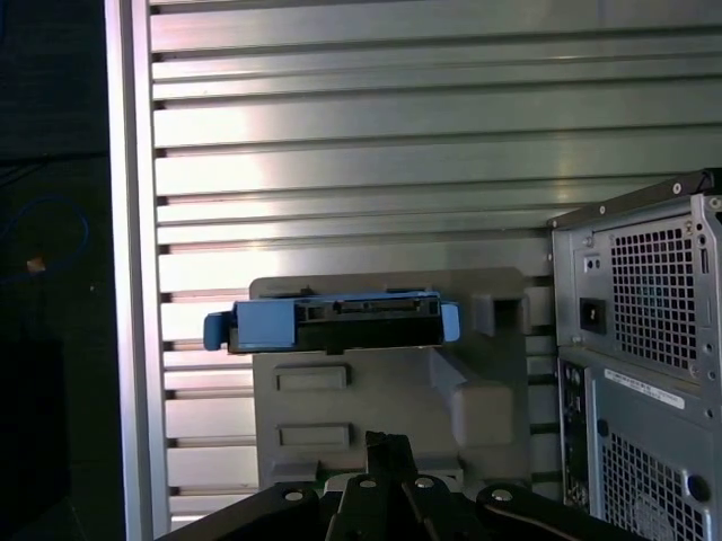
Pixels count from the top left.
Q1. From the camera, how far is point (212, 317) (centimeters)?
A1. 19.7 centimeters

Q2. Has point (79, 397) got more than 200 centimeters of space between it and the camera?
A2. Nope

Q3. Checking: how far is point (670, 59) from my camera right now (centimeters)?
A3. 35.7 centimeters

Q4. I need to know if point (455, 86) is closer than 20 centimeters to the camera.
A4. Nope

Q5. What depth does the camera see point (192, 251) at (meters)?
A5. 0.365 meters

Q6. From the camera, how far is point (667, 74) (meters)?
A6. 0.358 meters

